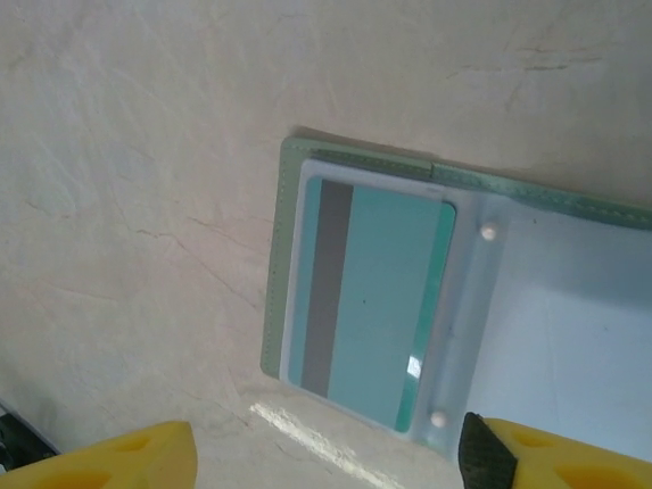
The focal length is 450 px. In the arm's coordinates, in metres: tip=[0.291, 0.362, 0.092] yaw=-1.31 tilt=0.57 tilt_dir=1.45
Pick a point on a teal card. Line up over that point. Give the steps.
Teal card: at (373, 300)
Where the gripper would land: (432, 334)
Error right in the image ≈ -0.021 m
Error up in the image ≈ 0.009 m
Image right, in the arm's axes = (cos(yaw), sin(yaw)) = (cos(-1.31), sin(-1.31)) = (0.258, -0.966)
Image up, in the arm's axes = (-sin(yaw), cos(yaw)) = (0.966, 0.258)
Move = error right × image right + error up × image up = -0.021 × (0.258, -0.966) + 0.009 × (0.966, 0.258) = (0.003, 0.023) m
Target = tip + move = (0.291, 0.362) + (0.003, 0.023) = (0.294, 0.385) m
Length of the move = √(0.003² + 0.023²) = 0.023 m
Already lined up (within 0.02 m)? 0.023 ≥ 0.02, so no
